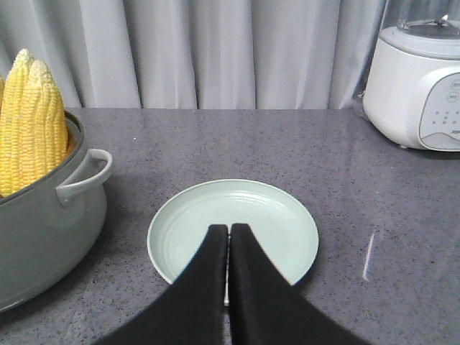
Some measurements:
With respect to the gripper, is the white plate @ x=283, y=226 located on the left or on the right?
Right
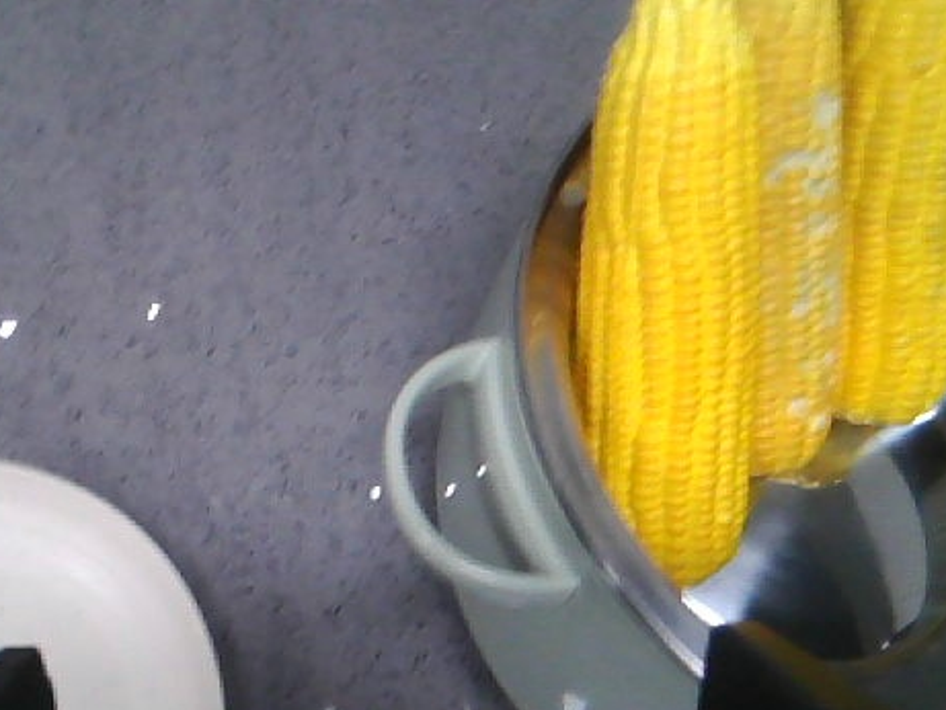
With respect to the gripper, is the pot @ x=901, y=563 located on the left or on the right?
Right
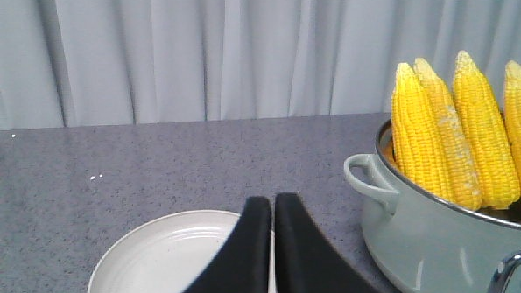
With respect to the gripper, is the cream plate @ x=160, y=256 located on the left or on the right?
Left
